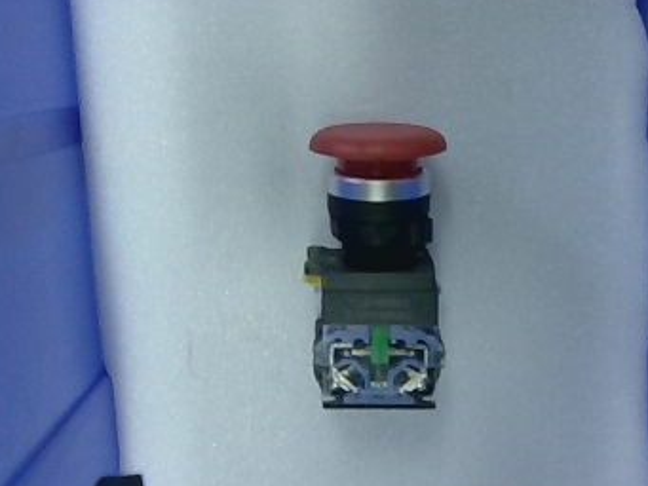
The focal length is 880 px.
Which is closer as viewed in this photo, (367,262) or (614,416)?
(367,262)

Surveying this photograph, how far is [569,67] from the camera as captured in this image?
25.9 cm

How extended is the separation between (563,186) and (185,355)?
128mm

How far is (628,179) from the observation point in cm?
26.5

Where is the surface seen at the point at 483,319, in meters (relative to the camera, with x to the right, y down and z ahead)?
(0.050, 0.024, 0.276)

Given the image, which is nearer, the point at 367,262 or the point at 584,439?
the point at 367,262

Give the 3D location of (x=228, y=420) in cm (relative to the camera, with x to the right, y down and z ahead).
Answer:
(-3.0, 5.6, 28.4)

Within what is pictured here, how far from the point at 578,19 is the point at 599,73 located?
0.02 m

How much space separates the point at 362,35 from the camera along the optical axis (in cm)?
26.0

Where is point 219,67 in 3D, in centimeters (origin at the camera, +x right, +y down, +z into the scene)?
(-3.1, -5.3, 26.3)

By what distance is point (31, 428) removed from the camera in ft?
0.75

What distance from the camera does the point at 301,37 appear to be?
261mm

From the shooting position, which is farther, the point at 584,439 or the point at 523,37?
the point at 584,439

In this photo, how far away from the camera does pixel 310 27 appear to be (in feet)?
0.85

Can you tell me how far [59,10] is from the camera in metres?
0.25

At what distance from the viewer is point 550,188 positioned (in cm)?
26.6

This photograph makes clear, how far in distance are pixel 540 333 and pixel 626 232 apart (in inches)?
1.61

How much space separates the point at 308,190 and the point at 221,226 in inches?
1.15

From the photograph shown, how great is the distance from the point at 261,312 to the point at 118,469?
0.223ft

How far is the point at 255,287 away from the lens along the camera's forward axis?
0.906 ft

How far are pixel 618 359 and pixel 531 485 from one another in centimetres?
4.9
